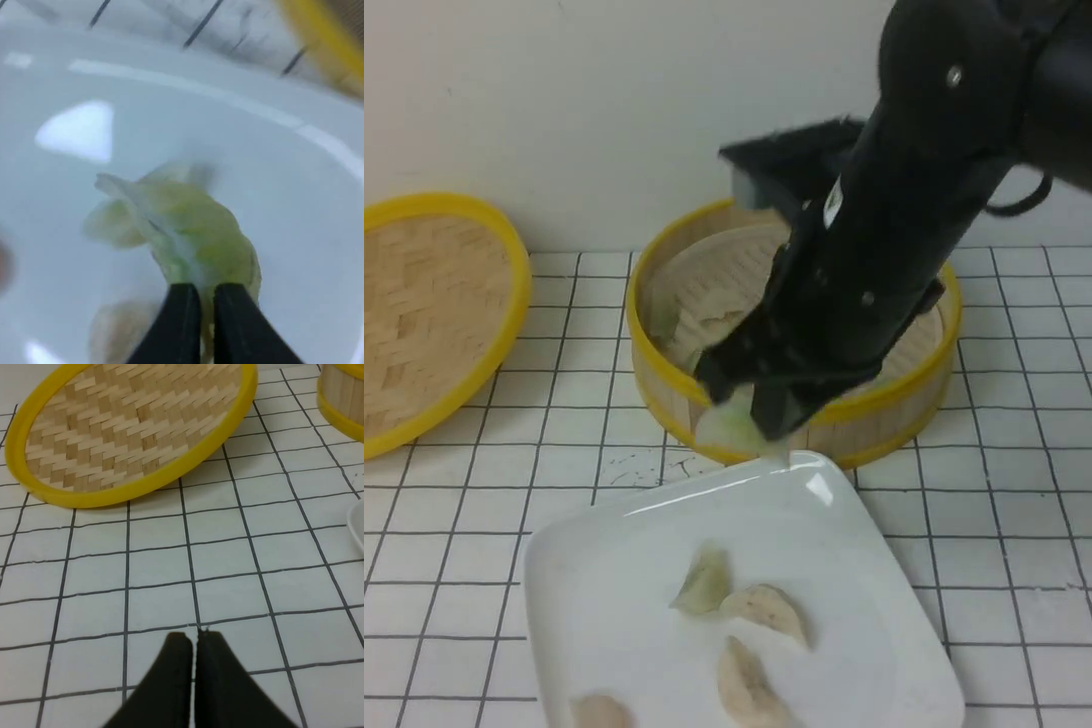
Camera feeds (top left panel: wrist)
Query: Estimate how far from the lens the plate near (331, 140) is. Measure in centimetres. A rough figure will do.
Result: approximately 24 centimetres
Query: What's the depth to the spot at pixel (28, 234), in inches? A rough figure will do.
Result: approximately 11 inches
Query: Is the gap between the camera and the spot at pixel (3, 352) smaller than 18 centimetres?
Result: no
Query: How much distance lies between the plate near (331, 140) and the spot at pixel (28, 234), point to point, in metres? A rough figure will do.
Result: approximately 0.16 metres
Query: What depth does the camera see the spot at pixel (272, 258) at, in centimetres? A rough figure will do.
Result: approximately 26 centimetres
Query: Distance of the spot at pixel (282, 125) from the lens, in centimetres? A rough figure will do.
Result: approximately 25 centimetres
